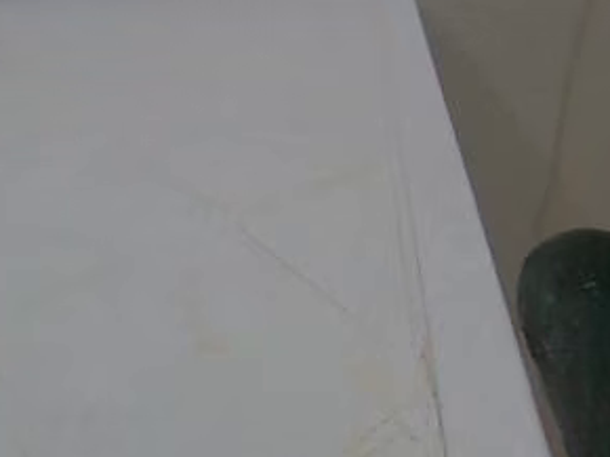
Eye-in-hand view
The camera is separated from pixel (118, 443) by 21.7 cm.
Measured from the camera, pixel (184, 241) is 31.6 cm away.
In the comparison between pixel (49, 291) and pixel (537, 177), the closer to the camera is pixel (49, 291).
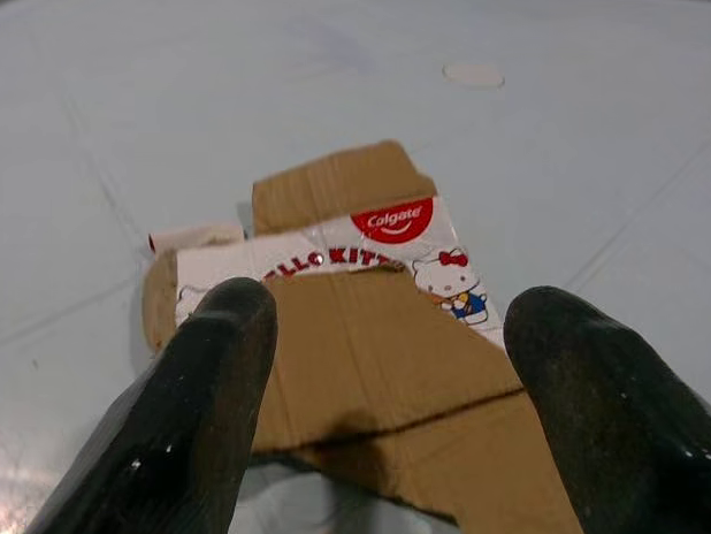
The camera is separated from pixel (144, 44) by 34.4 cm.
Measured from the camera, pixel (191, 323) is 7.8 cm away.
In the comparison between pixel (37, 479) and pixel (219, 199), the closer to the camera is pixel (37, 479).
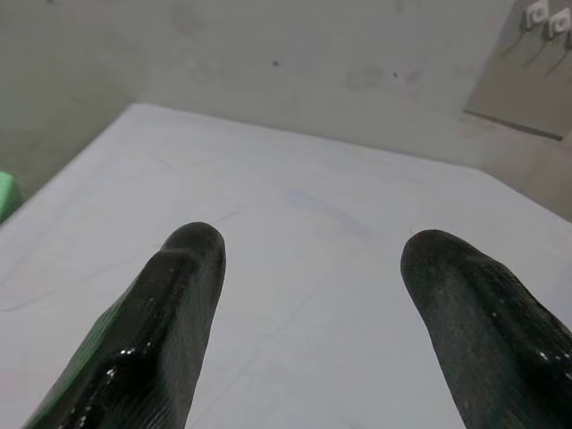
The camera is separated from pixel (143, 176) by 39.5 cm.
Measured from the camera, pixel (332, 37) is 80.0 cm away.
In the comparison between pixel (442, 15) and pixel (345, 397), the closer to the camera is pixel (345, 397).
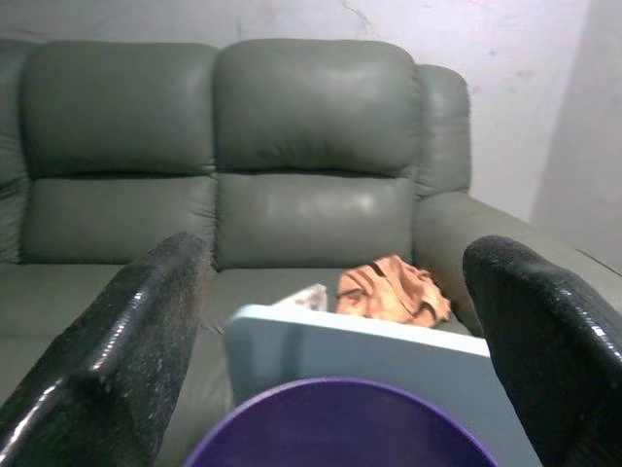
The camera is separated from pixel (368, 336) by 42.8 cm.
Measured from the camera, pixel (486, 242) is 9.8 cm away.
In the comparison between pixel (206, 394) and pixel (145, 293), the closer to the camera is pixel (145, 293).
